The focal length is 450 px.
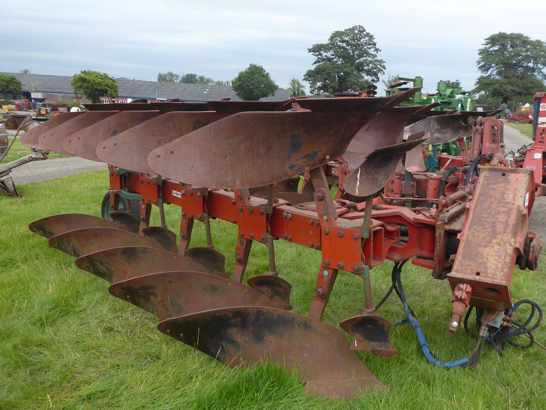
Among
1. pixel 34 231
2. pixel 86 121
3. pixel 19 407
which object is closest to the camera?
pixel 19 407

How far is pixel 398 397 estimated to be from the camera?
236 centimetres

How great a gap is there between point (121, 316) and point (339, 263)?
189 centimetres

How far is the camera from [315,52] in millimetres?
33657

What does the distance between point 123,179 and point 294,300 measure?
206 cm

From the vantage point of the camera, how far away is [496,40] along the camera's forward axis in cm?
5308

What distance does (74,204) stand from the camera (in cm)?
745

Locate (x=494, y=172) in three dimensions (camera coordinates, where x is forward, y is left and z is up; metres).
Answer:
(2.65, -1.32, 0.19)

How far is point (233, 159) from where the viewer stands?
2.10 m

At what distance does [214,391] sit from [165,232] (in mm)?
2270

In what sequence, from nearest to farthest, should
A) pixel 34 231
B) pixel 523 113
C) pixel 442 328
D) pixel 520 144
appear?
pixel 442 328, pixel 34 231, pixel 520 144, pixel 523 113

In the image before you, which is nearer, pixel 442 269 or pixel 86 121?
pixel 442 269

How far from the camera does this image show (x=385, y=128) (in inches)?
95.9

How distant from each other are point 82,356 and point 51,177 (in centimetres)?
976

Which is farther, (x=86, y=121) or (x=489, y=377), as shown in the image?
(x=86, y=121)

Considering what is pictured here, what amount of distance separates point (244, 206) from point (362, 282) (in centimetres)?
179

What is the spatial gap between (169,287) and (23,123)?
13.5 ft

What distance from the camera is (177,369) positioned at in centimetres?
271

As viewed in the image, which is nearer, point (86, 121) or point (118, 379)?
point (118, 379)

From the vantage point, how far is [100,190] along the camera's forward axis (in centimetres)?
910

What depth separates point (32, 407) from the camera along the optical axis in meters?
2.47

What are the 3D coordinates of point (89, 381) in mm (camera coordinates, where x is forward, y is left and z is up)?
(2688, 1056, -1016)

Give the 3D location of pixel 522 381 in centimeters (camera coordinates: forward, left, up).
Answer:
(255, -143, -101)
